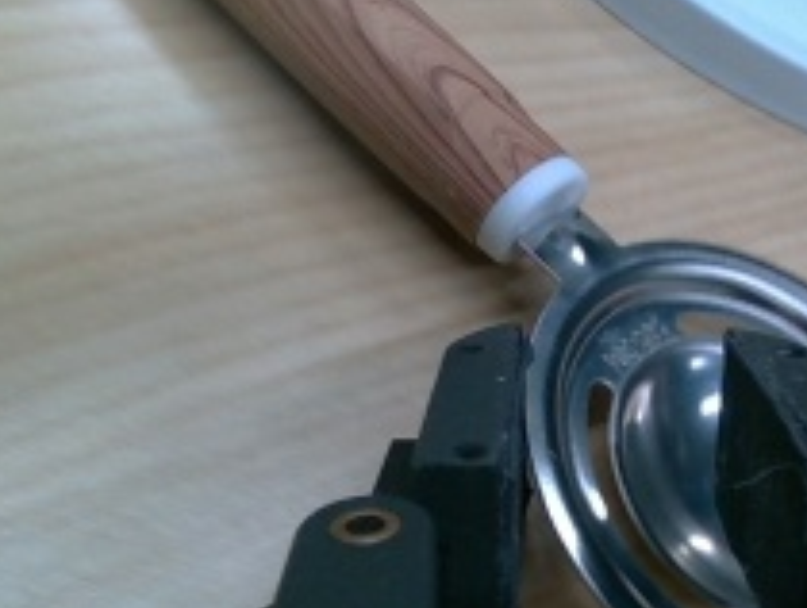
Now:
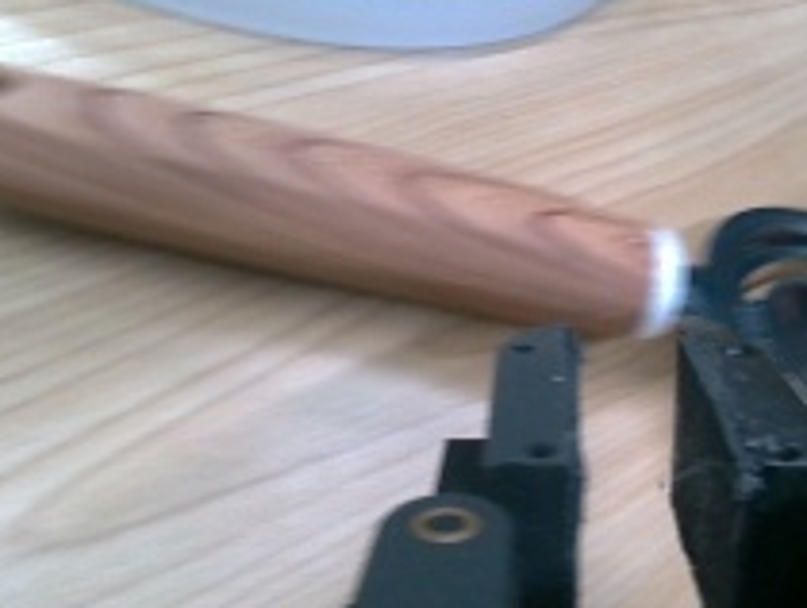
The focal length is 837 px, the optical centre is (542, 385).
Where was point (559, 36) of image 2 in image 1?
out of view
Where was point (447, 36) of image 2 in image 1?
out of view
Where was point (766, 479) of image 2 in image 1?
on the gripper
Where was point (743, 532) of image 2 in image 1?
on the gripper
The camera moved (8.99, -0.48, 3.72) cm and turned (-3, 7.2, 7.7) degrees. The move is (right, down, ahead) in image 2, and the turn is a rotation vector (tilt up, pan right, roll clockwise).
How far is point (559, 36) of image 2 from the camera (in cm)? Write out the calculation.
In image 1: out of view, so can't triangulate
Depth ≈ 18.1 cm
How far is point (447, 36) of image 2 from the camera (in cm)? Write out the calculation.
In image 1: out of view, so can't triangulate
Depth ≈ 16.1 cm
